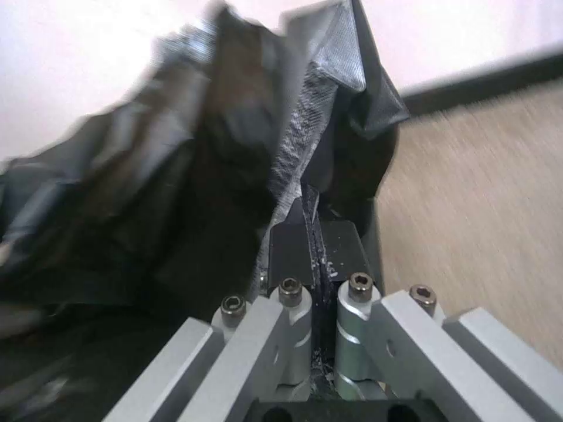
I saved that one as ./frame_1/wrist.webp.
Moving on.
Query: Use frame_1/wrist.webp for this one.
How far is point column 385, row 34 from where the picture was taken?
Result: about 15.4 inches
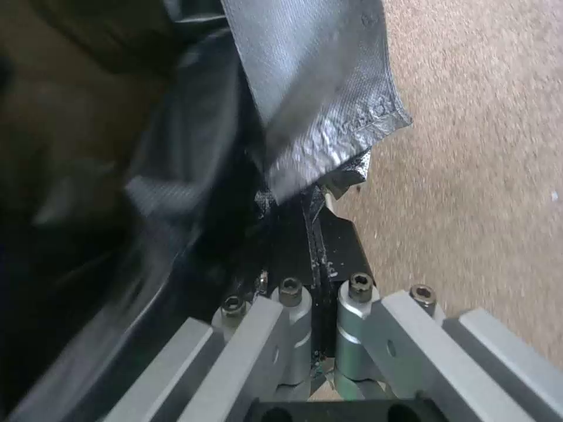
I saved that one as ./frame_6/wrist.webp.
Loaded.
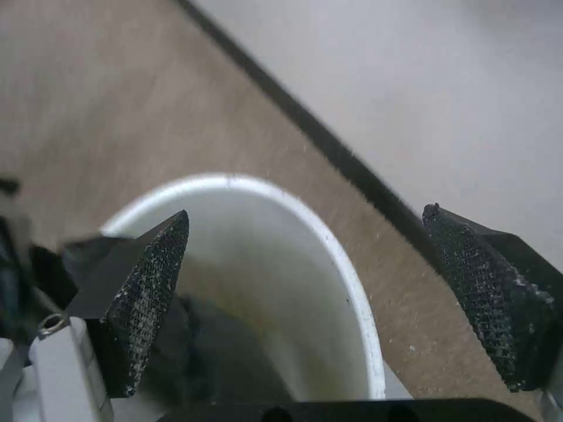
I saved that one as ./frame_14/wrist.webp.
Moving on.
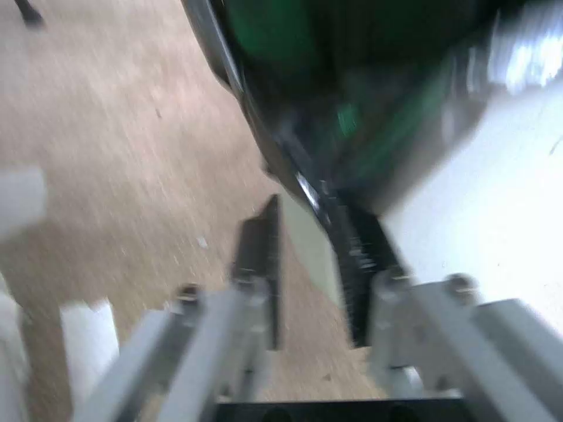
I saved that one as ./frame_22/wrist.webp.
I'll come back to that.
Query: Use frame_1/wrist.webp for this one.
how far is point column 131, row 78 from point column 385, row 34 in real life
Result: about 18.2 inches
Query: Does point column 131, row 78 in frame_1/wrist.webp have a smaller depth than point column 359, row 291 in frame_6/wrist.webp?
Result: no
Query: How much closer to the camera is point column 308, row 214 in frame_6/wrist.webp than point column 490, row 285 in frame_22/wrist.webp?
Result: 13.7 inches
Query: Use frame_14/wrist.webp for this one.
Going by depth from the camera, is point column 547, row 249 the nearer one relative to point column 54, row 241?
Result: yes
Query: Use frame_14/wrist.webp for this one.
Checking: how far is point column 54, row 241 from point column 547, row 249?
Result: about 32.9 inches
